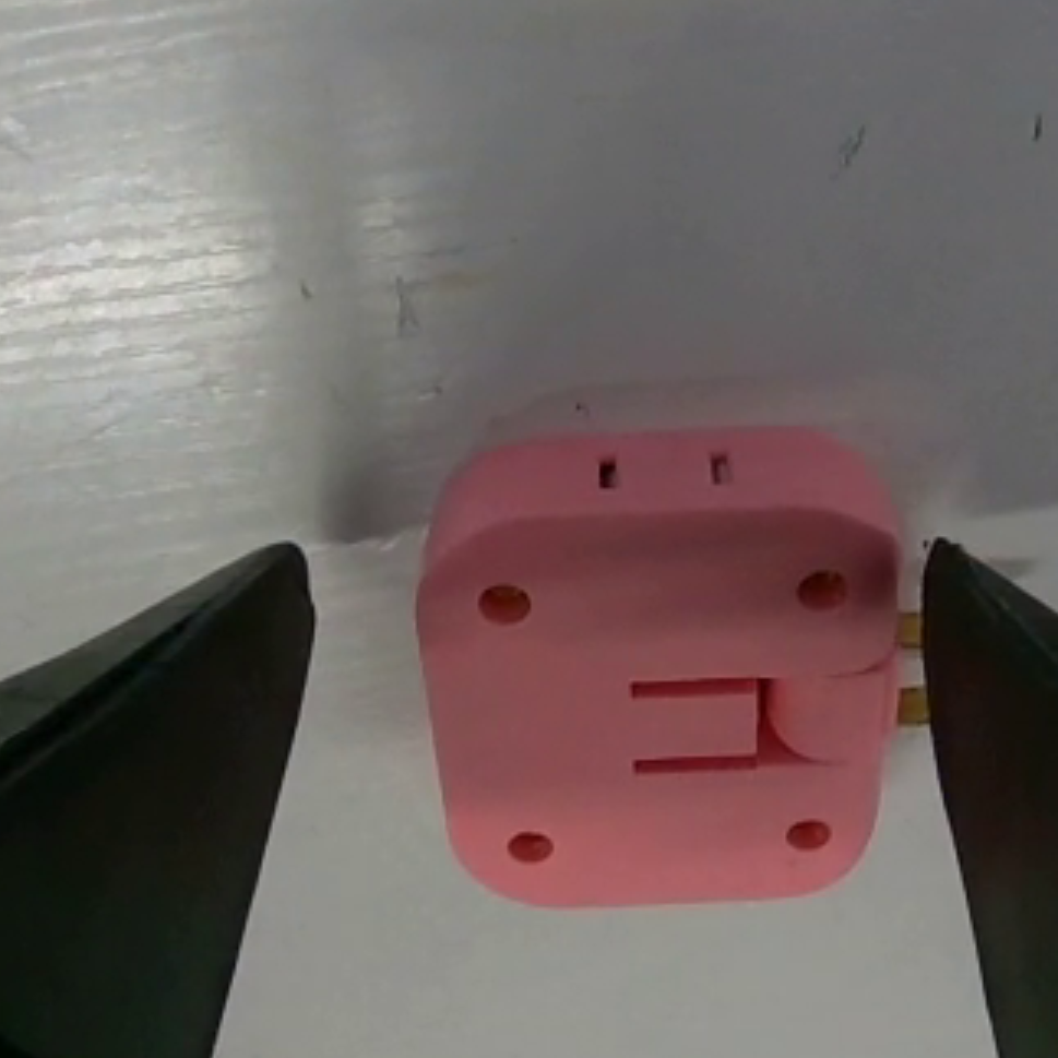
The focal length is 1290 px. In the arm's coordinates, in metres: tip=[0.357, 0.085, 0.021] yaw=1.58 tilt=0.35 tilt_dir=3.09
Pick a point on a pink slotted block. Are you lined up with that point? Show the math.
Pink slotted block: pixel (653, 607)
Where the gripper would land: (609, 580)
Gap right in the picture ~ 0.005 m
Gap up in the picture ~ -0.001 m
Picture right, in the arm's axes = (cos(yaw), sin(yaw)) = (cos(1.58), sin(1.58)) = (-0.009, 1.000)
Picture up, in the arm's axes = (-sin(yaw), cos(yaw)) = (-1.000, -0.009)
Move = gap right * picture right + gap up * picture up = 0.005 * (-0.009, 1.000) + (-0.001) * (-1.000, -0.009) = (0.001, 0.005) m
Target = tip + move = (0.357, 0.085) + (0.001, 0.005) = (0.358, 0.090) m
Length of the move = sqrt(0.001**2 + 0.005**2) = 0.005 m
Lined up (within 0.02 m)? 0.005 < 0.02, so yes
